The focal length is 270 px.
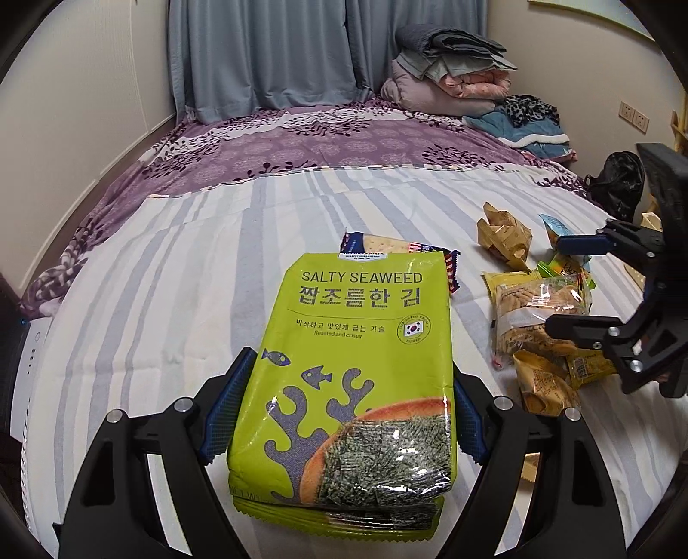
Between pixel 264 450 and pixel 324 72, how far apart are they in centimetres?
149.4

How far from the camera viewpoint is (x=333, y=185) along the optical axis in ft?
1.700

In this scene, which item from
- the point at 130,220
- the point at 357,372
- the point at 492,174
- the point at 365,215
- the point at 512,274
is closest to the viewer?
the point at 357,372

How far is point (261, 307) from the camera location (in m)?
0.227

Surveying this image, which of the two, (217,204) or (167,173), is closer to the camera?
(217,204)

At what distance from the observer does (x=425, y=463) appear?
67 millimetres

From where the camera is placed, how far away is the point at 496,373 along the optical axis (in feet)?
0.575

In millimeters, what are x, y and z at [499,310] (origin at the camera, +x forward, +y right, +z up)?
(191, 132, -24)

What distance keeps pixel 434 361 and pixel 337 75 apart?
4.813ft

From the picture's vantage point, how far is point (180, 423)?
60 millimetres

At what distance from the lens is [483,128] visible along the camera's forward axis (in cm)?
98.9

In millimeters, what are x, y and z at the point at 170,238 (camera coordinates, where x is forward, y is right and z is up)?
(338, -259, 67)

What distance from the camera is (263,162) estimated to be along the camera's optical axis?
0.652 meters

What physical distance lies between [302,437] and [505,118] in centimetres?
151.8

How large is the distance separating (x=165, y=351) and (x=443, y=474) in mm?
224

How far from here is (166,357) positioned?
18.4 cm

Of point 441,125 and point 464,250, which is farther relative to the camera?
point 441,125
